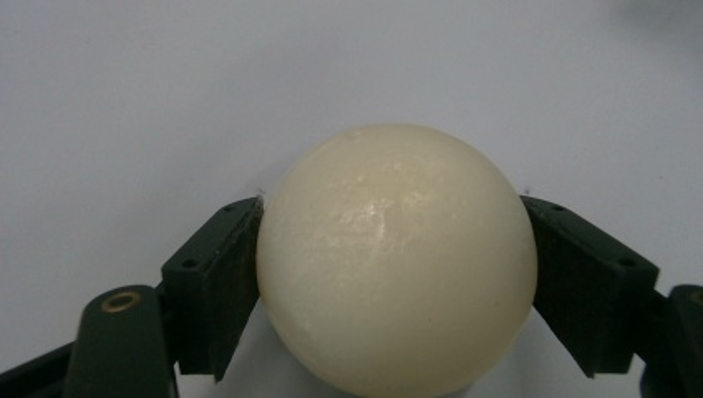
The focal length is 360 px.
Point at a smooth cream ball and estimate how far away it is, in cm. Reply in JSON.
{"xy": [397, 256], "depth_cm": 7.0}
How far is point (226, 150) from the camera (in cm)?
12.8
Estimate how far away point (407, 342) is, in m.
0.068
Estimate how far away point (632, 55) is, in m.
0.146
